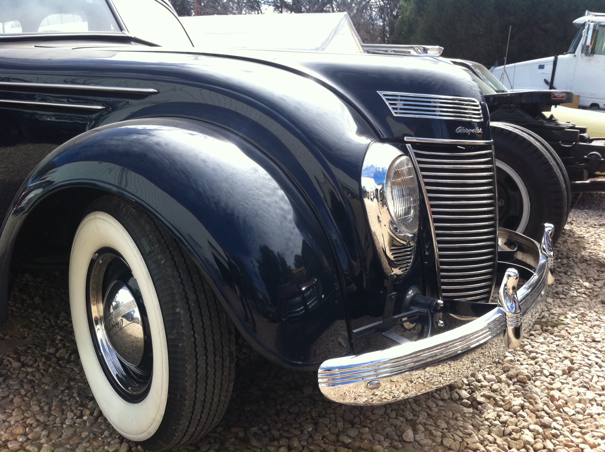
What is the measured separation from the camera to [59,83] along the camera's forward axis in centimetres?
211

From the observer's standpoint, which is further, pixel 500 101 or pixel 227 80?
pixel 500 101

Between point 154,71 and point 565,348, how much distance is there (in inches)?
90.7

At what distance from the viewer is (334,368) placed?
1.34 metres

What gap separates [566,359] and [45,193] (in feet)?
7.74

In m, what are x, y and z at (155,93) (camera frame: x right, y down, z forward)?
(-0.54, -0.48, 1.89)

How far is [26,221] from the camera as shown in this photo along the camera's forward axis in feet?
6.17

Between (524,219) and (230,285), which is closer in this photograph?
(230,285)

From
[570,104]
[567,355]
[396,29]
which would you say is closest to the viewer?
[567,355]

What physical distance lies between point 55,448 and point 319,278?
1.10 metres

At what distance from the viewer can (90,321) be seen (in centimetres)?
191

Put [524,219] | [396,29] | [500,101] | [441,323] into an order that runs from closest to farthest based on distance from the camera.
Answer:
[441,323] < [524,219] < [500,101] < [396,29]

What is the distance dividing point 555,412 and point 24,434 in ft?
6.54

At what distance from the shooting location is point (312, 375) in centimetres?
226

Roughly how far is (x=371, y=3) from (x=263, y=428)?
1140 inches

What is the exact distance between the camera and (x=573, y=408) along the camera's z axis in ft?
6.91

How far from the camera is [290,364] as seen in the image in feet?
4.71

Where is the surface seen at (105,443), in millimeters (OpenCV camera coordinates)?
(-674, 744, 1775)

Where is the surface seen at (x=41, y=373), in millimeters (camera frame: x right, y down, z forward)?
(-1083, 613, 2154)

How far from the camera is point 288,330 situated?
1.41m

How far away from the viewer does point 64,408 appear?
6.38 ft

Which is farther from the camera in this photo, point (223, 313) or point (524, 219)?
point (524, 219)

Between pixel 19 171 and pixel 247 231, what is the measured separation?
1446 mm
